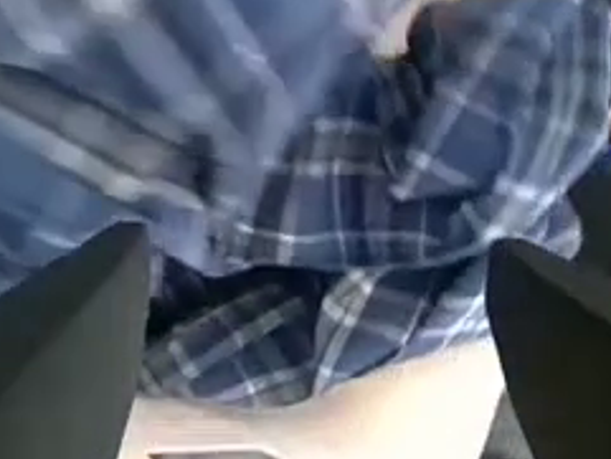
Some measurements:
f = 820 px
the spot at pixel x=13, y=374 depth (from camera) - 68 mm
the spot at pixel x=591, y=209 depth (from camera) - 3101 mm
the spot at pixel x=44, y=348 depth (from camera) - 73 mm
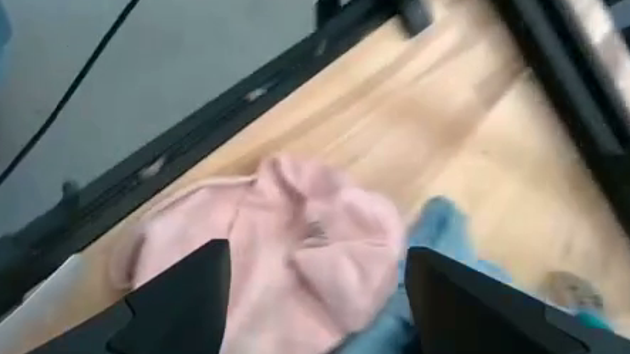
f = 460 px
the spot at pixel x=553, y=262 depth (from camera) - 344 mm
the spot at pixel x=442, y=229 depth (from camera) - 240 mm
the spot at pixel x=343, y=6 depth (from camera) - 283 mm
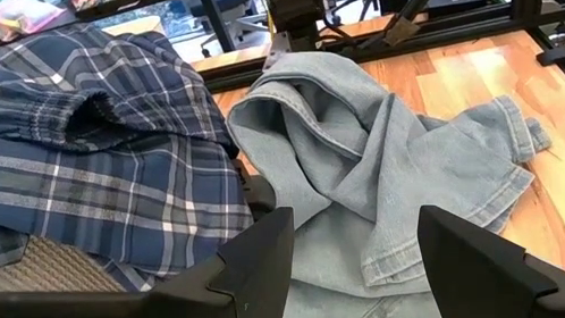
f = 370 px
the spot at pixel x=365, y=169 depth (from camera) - 329 mm
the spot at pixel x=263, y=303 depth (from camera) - 76 mm
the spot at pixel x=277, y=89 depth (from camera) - 313 mm
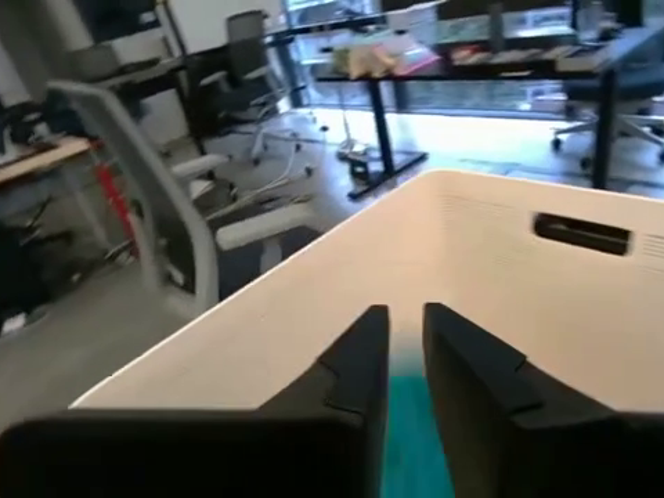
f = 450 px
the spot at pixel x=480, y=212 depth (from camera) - 417 mm
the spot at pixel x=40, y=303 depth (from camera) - 2627 mm
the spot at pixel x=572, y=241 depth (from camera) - 365 mm
